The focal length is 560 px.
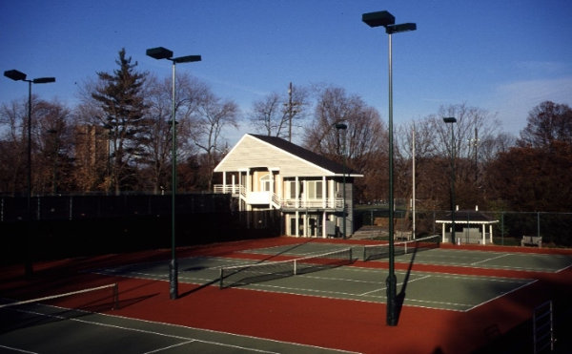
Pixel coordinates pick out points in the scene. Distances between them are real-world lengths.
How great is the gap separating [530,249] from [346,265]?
51.7 feet

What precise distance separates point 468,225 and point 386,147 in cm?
3228

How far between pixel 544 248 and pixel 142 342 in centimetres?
3268

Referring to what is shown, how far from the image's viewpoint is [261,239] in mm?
45938

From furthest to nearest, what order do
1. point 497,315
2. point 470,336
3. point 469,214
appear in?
point 469,214 → point 497,315 → point 470,336

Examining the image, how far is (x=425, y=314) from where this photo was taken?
16.1 metres

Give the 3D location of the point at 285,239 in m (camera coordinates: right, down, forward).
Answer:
(-0.04, 5.12, 45.44)

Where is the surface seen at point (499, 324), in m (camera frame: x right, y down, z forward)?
(5.64, 3.91, 14.79)

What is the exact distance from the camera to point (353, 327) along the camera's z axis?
14.4 m

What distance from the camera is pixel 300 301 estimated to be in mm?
18172

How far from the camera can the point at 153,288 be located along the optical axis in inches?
820

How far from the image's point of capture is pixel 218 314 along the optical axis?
1612 cm

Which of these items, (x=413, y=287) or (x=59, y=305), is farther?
(x=413, y=287)

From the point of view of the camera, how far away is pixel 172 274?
1791 cm

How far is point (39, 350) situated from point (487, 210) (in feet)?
158

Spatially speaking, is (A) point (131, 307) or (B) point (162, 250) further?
(B) point (162, 250)

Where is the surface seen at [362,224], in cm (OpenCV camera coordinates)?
(846, 525, 6159)

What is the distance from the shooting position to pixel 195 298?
18.8 metres

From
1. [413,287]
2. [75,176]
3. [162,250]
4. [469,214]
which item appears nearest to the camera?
[413,287]

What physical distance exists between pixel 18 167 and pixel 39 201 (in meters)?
21.4

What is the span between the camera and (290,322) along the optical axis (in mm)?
15156

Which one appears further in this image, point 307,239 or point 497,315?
point 307,239

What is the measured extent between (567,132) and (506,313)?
202 ft
